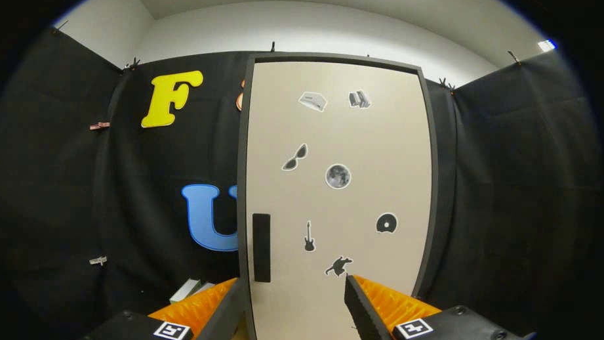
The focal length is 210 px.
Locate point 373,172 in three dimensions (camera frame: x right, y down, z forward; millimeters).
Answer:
(131, 3, 380)

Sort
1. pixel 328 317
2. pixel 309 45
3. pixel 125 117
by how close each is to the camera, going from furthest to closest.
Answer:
pixel 309 45
pixel 125 117
pixel 328 317

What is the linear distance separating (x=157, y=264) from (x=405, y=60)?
1952 millimetres

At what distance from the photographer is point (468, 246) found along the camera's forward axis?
76.7 centimetres

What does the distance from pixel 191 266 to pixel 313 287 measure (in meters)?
0.68

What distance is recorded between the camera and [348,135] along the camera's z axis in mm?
387

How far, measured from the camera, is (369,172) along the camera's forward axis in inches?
14.97

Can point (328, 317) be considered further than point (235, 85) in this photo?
No

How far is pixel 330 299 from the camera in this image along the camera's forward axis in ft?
1.17

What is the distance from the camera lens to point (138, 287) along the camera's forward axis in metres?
0.68

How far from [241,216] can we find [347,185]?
8.01 inches

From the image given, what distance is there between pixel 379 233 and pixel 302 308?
0.24m

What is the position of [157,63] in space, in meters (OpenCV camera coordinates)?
(-0.766, -0.694, 0.833)

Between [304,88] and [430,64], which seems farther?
[430,64]

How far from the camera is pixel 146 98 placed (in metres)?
0.81

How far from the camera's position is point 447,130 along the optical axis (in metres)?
0.98

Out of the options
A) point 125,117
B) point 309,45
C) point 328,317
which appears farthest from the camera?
point 309,45

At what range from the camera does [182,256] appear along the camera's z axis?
0.76 meters

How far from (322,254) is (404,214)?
0.18m

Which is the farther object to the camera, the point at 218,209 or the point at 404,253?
the point at 218,209

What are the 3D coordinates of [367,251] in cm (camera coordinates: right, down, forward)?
(12.6, 17.3, 36.6)

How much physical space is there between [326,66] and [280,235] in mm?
396

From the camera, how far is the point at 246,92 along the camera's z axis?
0.40 m
